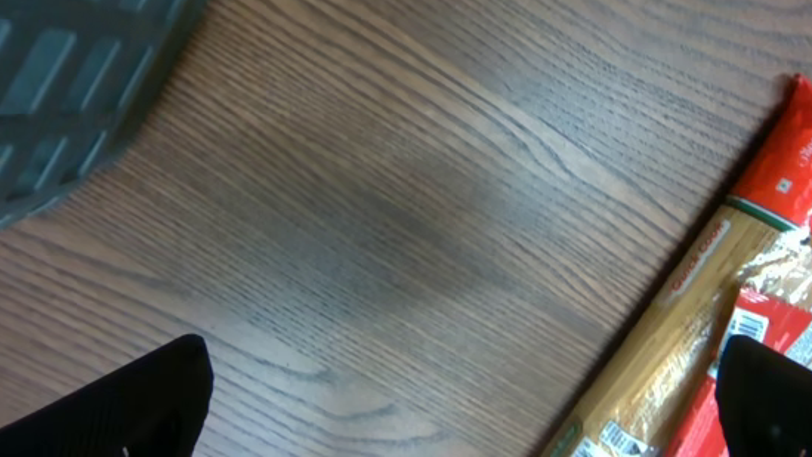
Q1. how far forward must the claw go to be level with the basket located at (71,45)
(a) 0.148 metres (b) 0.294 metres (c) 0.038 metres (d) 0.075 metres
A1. (d) 0.075 metres

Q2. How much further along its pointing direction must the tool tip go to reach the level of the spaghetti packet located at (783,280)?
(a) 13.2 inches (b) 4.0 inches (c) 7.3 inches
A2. (b) 4.0 inches

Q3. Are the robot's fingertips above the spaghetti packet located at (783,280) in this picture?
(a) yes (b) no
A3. (b) no

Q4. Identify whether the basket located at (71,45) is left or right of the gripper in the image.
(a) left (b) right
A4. (a) left

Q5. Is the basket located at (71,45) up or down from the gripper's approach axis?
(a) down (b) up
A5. (b) up

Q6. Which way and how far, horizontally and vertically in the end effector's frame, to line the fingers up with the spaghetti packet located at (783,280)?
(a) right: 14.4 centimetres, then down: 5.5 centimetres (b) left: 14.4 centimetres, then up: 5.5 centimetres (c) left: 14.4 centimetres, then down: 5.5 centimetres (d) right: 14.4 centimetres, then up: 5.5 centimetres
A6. (a) right: 14.4 centimetres, then down: 5.5 centimetres

